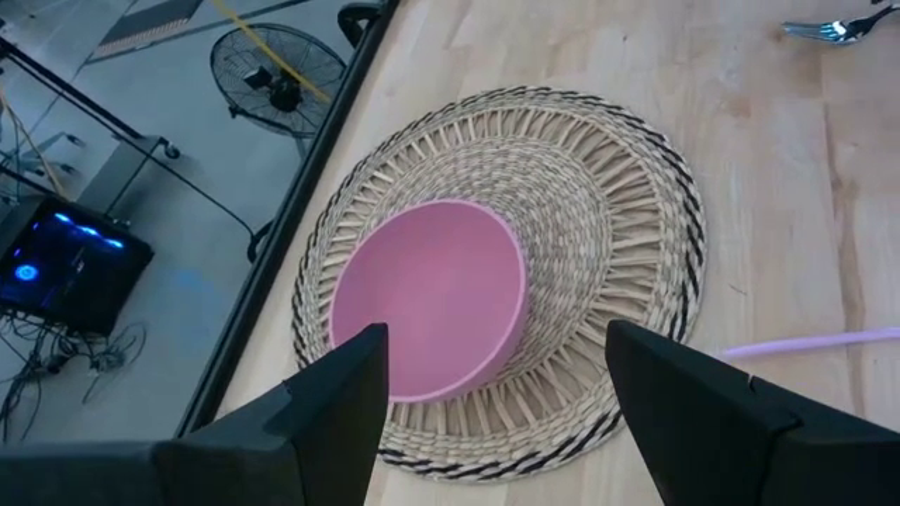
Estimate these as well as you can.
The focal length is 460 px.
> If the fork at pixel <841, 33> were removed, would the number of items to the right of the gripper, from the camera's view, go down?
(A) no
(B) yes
B
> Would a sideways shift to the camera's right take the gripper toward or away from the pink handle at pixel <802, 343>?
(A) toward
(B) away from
A
